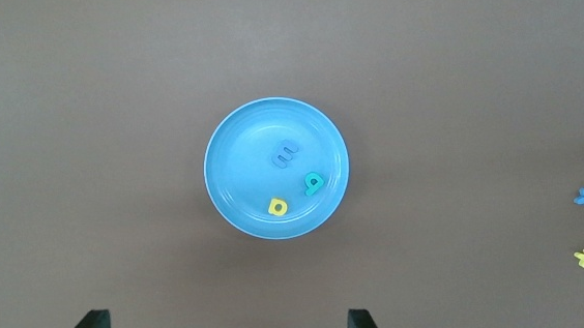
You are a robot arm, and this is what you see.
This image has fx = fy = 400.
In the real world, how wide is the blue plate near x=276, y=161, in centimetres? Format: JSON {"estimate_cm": 19.5}
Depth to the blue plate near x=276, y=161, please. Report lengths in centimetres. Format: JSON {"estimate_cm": 56.3}
